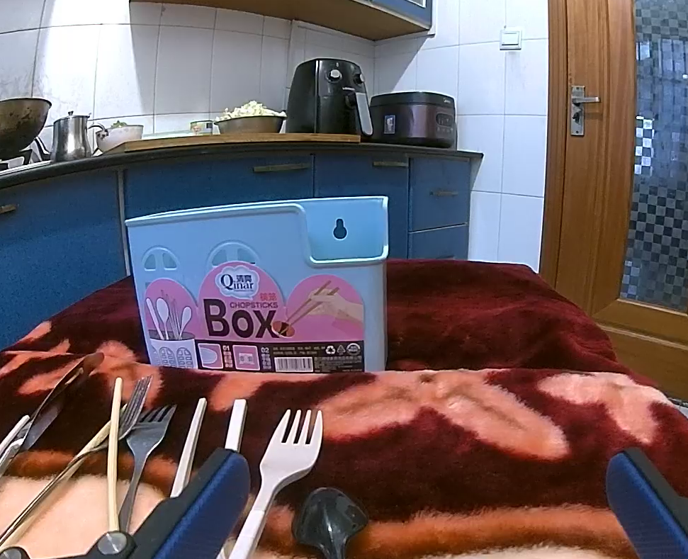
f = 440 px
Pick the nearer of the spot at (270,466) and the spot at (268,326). The spot at (270,466).
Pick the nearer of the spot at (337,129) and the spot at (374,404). The spot at (374,404).
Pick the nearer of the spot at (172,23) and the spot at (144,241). The spot at (144,241).
